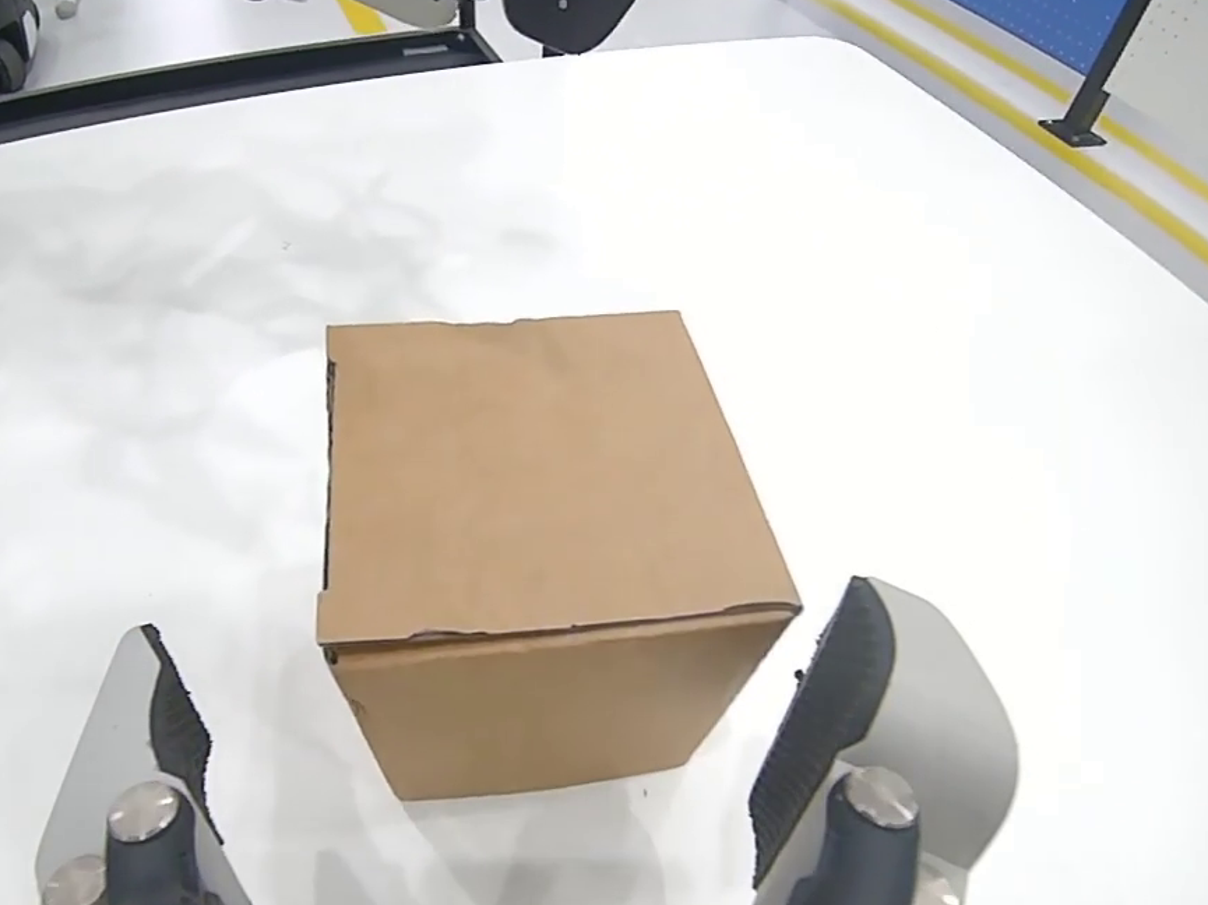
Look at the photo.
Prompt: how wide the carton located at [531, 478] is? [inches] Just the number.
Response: 3.1

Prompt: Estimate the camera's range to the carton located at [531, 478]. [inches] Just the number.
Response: 5.0

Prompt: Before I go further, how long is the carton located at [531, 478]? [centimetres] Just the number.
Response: 11.5

